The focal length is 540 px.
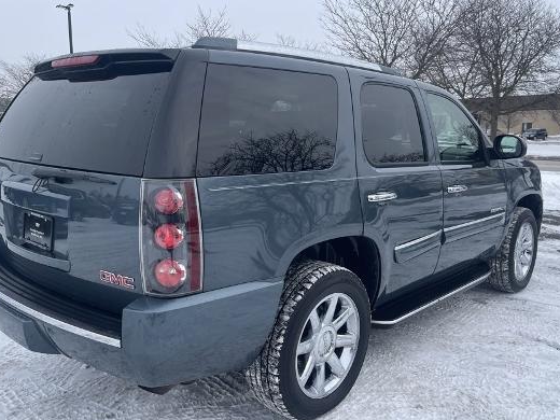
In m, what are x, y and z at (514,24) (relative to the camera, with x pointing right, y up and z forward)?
(10.78, 8.55, 24.89)

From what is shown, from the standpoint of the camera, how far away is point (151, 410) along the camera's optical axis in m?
2.89

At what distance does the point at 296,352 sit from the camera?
2.64 meters

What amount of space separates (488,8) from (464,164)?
23418 millimetres

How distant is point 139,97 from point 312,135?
35.4 inches

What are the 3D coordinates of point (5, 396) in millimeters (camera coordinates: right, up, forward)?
(-1526, -1040, 3033)

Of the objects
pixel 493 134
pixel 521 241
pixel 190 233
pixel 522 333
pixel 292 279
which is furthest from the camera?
pixel 493 134

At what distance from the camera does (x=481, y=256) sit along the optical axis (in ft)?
14.5

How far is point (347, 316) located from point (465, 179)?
1.60m

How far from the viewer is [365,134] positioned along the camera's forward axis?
10.2ft

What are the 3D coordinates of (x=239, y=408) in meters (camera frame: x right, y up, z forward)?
(-0.22, -1.07, 2.93)

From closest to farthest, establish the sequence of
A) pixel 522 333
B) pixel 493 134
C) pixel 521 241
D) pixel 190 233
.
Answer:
pixel 190 233, pixel 522 333, pixel 521 241, pixel 493 134

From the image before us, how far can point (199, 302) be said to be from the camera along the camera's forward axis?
2234 millimetres

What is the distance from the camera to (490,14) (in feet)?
80.7

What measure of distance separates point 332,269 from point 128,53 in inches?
56.2

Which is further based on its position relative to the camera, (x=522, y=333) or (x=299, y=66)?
(x=522, y=333)

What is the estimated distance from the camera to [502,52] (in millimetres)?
25280

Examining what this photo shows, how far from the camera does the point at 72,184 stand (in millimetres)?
2392

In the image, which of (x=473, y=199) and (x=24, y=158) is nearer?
(x=24, y=158)

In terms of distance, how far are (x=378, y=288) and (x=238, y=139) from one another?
1.34 m

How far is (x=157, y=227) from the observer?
7.11 feet

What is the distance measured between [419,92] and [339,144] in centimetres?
116

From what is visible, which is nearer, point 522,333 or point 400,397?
point 400,397
